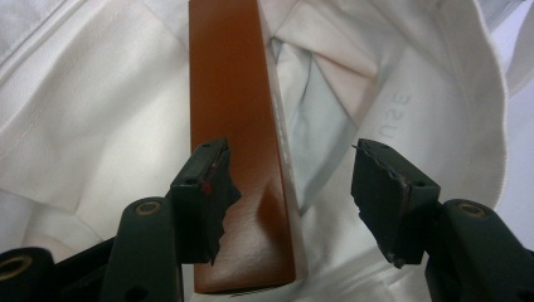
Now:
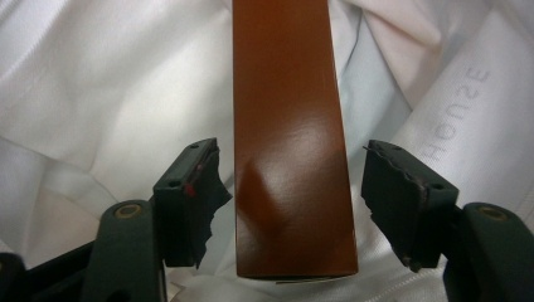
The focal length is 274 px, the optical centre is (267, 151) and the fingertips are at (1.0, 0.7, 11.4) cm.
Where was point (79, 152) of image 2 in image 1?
[65, 196]
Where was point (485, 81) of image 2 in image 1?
[407, 104]
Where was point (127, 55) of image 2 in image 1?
[106, 108]
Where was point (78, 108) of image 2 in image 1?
[62, 157]
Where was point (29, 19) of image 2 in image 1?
[24, 79]
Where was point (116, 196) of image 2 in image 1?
[100, 234]
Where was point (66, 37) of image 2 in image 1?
[53, 93]
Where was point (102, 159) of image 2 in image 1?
[87, 200]
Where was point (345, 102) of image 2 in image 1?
[303, 131]
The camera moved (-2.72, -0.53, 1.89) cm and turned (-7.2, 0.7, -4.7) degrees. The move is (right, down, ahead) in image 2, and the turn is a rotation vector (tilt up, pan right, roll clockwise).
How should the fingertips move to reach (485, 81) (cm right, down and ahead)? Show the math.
Match in image 1: (407, 104)
Lens distortion: small
Without the rotation = (407, 104) rotated by (7.2, -0.7, 4.7) degrees = (411, 80)
Shift in x = 411 - 485 = -74 px
Pixels from centre = 411 - 267 = 144 px
Depth = (focal length * move right - pixels from centre * move ahead) / shift = (274 * (-2.72) - 144 * 1.89) / (-74) = (-745.28 - 272.16) / (-74) = -1017.44 / (-74) = 13.7 cm
Right of the camera = (x - centre x) * depth / focal length = (485 - 267) * 13.7 / 274 = 10.9 cm
Down from the camera = (y - centre y) * depth / focal length = (81 - 151) * 13.7 / 274 = -3.5 cm
Offset = (right, down, depth) - fingertips = (10.9, -3.5, 13.7) - (1.0, 0.7, 11.4) = (9.9, -4.2, 2.3) cm
Between the fingers? no
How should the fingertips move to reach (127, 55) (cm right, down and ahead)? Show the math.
Match in image 1: (106, 108)
Lens distortion: small
Without the rotation = (106, 108) rotated by (7.2, -0.7, 4.7) degrees = (102, 57)
Shift in x = 102 - 127 = -25 px
Pixels from centre = 102 - 267 = -165 px
Depth = (focal length * move right - pixels from centre * move ahead) / shift = (274 * (-2.72) - (-165) * 1.89) / (-25) = (-745.28 - (-311.85)) / (-25) = -433.43 / (-25) = 17.3 cm
Right of the camera = (x - centre x) * depth / focal length = (127 - 267) * 17.3 / 274 = -8.8 cm
Down from the camera = (y - centre y) * depth / focal length = (55 - 151) * 17.3 / 274 = -6.1 cm
Offset = (right, down, depth) - fingertips = (-8.8, -6.1, 17.3) - (1.0, 0.7, 11.4) = (-9.8, -6.8, 5.9) cm
Between the fingers? no
